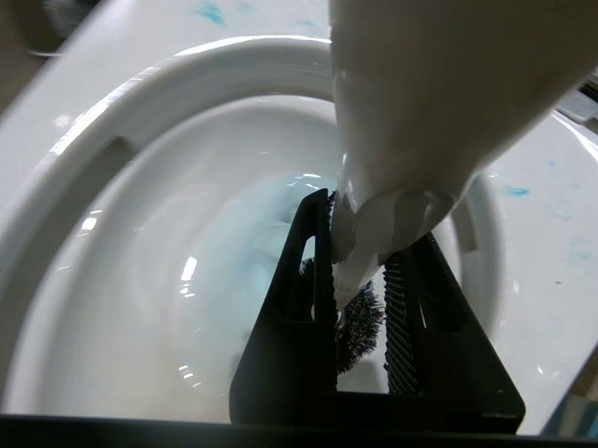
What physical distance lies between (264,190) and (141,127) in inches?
5.53

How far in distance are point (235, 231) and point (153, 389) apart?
0.158 metres

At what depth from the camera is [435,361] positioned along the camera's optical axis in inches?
2.88

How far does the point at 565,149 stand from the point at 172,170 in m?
0.297

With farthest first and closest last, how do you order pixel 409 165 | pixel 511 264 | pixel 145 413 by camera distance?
pixel 145 413
pixel 511 264
pixel 409 165

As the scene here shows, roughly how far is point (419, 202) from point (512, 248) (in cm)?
21.0

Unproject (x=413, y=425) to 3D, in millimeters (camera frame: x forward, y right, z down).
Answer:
(63, 18, 32)

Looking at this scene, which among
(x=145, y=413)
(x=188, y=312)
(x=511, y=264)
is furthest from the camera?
(x=188, y=312)

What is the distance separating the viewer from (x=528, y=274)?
0.246 m

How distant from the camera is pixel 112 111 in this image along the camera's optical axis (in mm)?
263

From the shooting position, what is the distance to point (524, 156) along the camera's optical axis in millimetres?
260

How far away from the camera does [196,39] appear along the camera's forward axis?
0.272 metres

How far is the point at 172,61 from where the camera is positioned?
26.9 centimetres

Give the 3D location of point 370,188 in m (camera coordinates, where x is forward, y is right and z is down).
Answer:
(0.077, 0.014, -0.007)

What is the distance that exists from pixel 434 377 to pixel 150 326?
0.335m

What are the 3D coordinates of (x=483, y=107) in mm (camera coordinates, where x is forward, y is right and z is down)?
(55, 26, -16)

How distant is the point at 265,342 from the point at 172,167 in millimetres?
290

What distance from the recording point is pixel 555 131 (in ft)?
0.861

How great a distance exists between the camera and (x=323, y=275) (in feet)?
0.305

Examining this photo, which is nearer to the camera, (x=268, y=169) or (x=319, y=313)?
(x=319, y=313)

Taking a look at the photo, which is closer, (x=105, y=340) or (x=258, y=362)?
(x=258, y=362)

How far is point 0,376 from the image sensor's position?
0.877 feet
